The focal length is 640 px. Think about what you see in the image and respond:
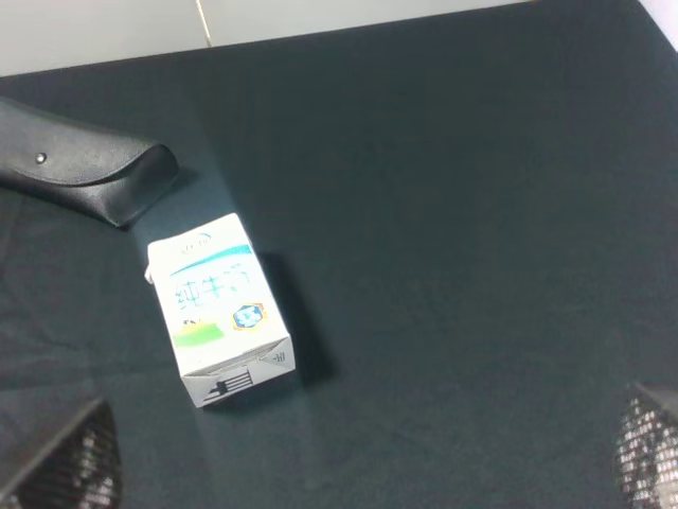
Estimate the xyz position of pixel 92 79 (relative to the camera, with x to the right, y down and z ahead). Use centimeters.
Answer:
(-23.5, -17.3, 62.3)

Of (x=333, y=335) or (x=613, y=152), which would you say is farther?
(x=613, y=152)

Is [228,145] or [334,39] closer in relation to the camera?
[228,145]

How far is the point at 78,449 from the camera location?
0.107 metres

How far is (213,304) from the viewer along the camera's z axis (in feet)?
1.266

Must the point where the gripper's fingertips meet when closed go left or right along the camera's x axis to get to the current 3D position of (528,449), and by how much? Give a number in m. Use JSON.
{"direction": "right", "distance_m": 0.099}

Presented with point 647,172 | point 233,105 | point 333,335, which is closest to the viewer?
point 333,335

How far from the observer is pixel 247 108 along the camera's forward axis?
572 millimetres

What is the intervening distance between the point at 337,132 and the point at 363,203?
89 millimetres

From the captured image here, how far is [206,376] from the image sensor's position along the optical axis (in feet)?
1.198

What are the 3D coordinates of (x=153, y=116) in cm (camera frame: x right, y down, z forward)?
(-16.4, -12.7, 57.6)

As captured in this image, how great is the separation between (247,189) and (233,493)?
240 millimetres

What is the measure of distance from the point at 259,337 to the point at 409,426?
100 millimetres

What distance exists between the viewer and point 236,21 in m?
0.638

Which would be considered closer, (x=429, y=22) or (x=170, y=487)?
(x=170, y=487)

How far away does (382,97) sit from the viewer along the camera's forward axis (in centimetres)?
56.7

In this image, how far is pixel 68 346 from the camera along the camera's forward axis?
0.419 meters

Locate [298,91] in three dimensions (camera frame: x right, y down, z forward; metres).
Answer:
(-0.035, -0.152, 0.583)

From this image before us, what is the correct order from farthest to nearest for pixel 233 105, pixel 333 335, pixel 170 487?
pixel 233 105 → pixel 333 335 → pixel 170 487

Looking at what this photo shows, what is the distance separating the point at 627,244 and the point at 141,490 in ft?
1.122

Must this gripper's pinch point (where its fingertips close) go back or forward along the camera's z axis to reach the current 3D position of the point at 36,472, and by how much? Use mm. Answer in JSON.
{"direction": "back", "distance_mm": 24}

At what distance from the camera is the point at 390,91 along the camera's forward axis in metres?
0.571

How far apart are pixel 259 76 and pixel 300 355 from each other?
1.024ft

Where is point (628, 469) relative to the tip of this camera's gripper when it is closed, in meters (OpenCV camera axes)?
(0.051, 0.010, 0.003)

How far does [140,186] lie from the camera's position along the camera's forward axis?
47.7cm

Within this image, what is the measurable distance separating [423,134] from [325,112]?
90 mm

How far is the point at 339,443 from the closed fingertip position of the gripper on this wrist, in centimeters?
25.2
